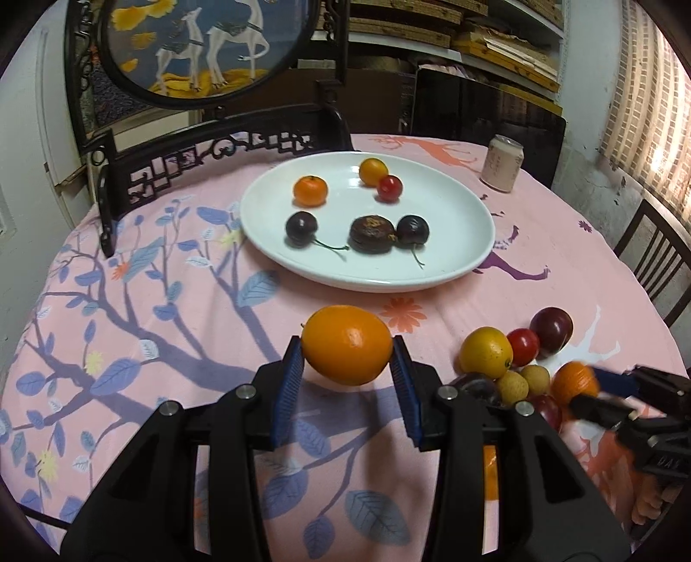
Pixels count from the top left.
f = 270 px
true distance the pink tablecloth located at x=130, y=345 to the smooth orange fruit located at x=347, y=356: 18 centimeters
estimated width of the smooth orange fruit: 4 centimeters
